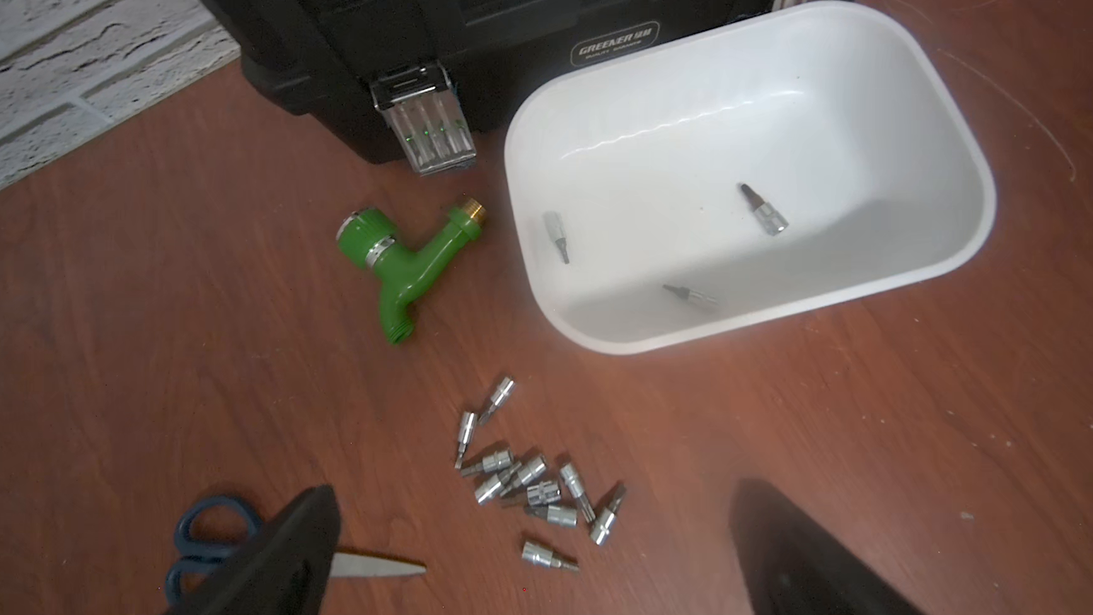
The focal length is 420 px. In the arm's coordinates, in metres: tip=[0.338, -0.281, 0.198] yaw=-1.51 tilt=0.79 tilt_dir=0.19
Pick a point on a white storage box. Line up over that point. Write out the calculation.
White storage box: pixel (798, 101)
Going straight down, the gripper lands at: (578, 434)
Gap right in the image ≈ 0.166 m
Gap up in the image ≈ 0.212 m
Image right, in the arm's axes = (cos(yaw), sin(yaw)) = (cos(-1.51), sin(-1.51)) = (0.061, -0.998)
Image up, in the arm's axes = (-sin(yaw), cos(yaw)) = (0.998, 0.061)
Move = gap right × image right + gap up × image up = 0.166 × (0.061, -0.998) + 0.212 × (0.998, 0.061) = (0.222, -0.153) m
Target = tip + move = (0.338, -0.281) + (0.222, -0.153) = (0.560, -0.434) m
Length of the move = √(0.222² + (-0.153)²) = 0.270 m
Lined up before moving (within 0.02 m)? 0.270 ≥ 0.02, so no
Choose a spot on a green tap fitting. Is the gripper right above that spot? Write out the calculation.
Green tap fitting: pixel (407, 270)
Going straight down, the gripper lands at: (578, 434)
Gap right in the image ≈ -0.113 m
Gap up in the image ≈ 0.099 m
Image right, in the arm's axes = (cos(yaw), sin(yaw)) = (cos(-1.51), sin(-1.51)) = (0.061, -0.998)
Image up, in the arm's axes = (-sin(yaw), cos(yaw)) = (0.998, 0.061)
Move = gap right × image right + gap up × image up = -0.113 × (0.061, -0.998) + 0.099 × (0.998, 0.061) = (0.092, 0.119) m
Target = tip + move = (0.338, -0.281) + (0.092, 0.119) = (0.430, -0.162) m
Length of the move = √(0.092² + 0.119²) = 0.150 m
Lined up (within 0.02 m)? 0.150 ≥ 0.02, so no
